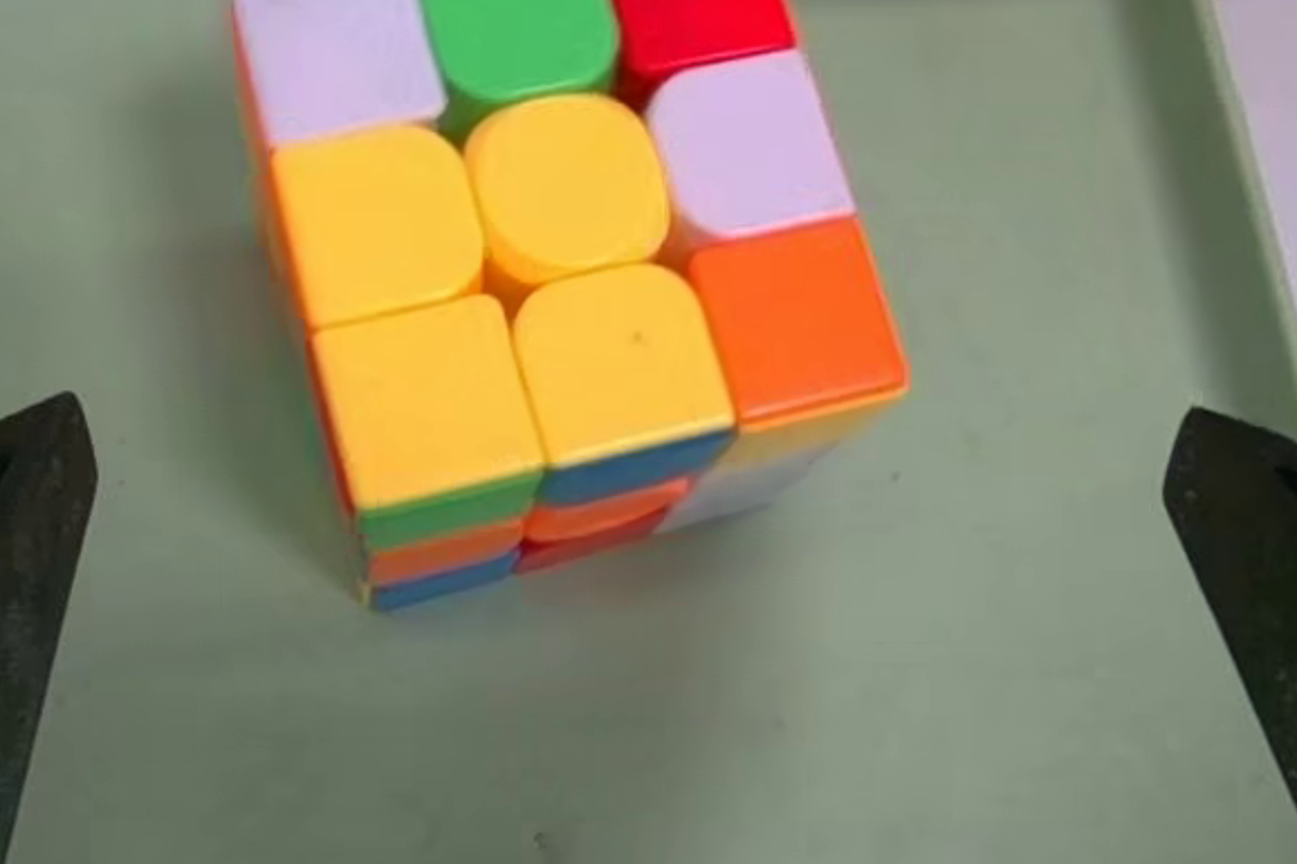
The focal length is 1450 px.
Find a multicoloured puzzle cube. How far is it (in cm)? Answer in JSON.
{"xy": [575, 274], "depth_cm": 13.9}
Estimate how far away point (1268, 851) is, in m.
0.190
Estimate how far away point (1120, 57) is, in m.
0.216
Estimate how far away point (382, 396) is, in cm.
13.4
